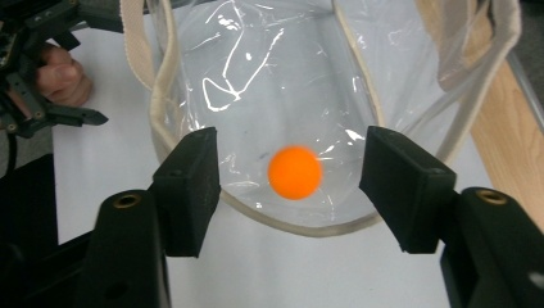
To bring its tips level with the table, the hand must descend 8.3 in.
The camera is 12.7 in above the table.
